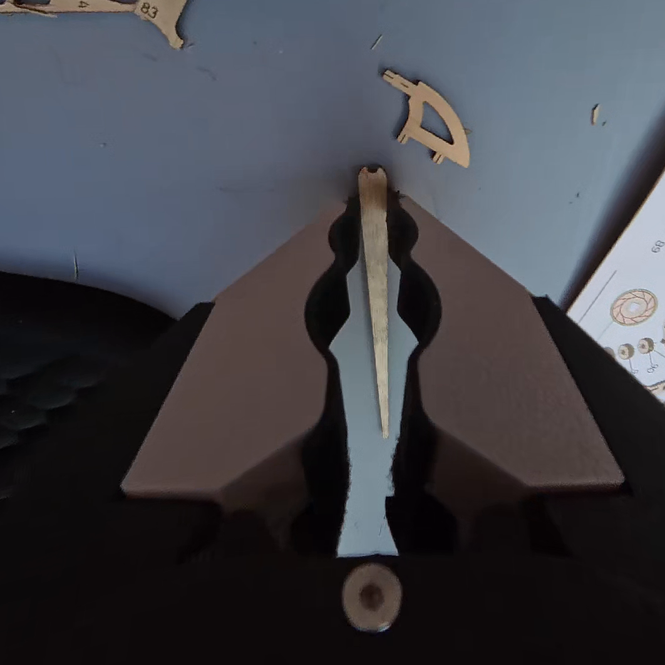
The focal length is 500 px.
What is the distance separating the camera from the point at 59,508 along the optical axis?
7.0cm

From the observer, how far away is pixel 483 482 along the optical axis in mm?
69

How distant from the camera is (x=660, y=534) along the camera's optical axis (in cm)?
6.1

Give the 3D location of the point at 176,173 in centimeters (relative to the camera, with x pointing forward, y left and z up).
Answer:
(15.0, 4.6, 4.9)

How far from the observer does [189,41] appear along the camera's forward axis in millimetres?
129

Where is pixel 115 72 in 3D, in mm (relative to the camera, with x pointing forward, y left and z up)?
(135, 60, 72)

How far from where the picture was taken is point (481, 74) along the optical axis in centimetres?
12.7

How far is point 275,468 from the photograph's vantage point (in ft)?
0.236

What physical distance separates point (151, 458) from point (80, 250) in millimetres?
116

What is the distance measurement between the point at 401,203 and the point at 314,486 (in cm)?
7.1

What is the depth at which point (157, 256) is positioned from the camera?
0.166 meters

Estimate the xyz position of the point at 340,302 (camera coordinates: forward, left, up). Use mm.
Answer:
(108, -2, 7)

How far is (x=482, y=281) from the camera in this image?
3.84 inches

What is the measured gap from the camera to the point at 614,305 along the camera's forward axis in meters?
0.160
